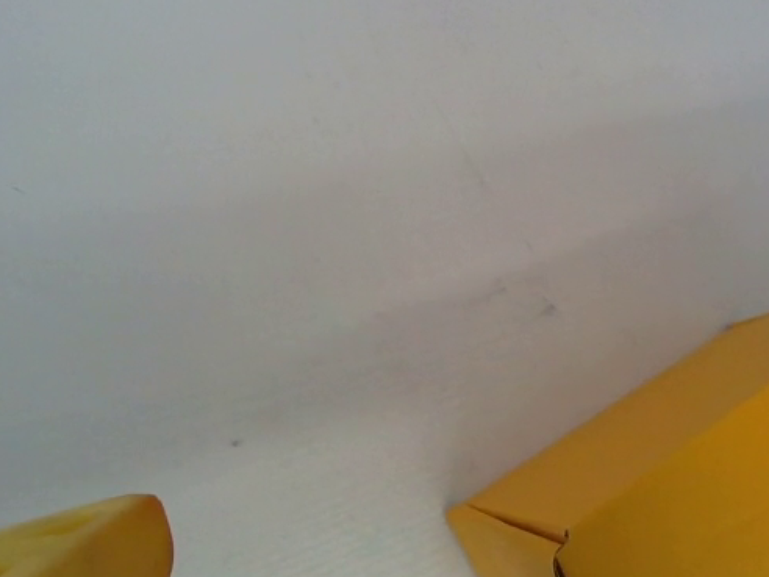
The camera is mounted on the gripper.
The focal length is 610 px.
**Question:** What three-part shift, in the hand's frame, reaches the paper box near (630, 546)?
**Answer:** 2.9 centimetres right, 2.8 centimetres down and 2.1 centimetres forward.

